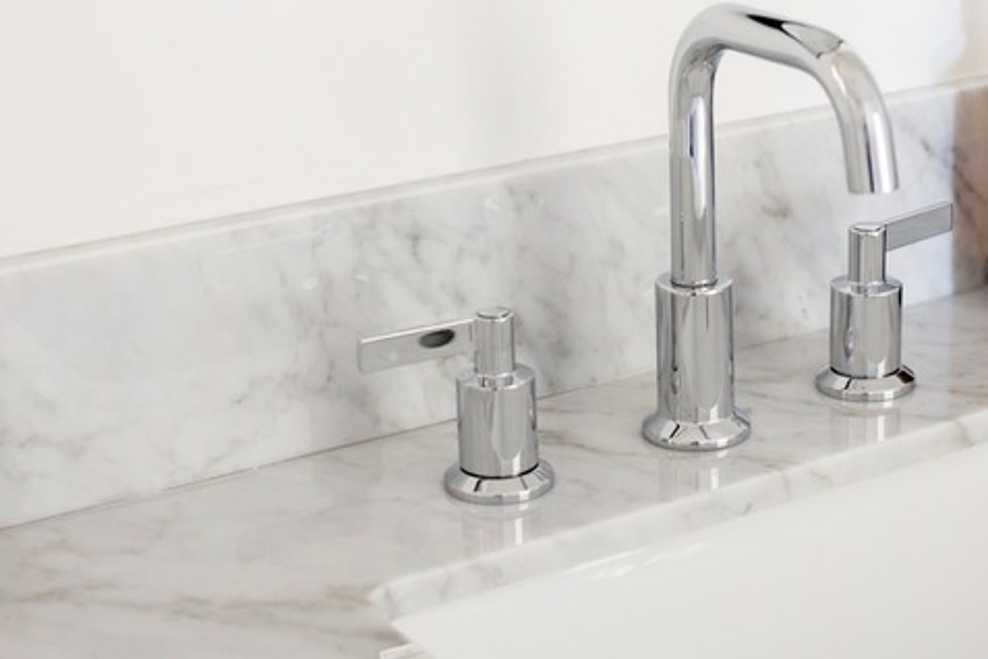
Judging by eye, the faucet base near (696,369) is 5.1 feet from the camera.
In camera coordinates, the surface at (953,415) has a depth of 5.3 feet.
In this image, the depth of the chrome faucet near (694,212) is roughly 5.1 feet.
The surface at (185,40) lies at roughly 4.9 feet from the camera.
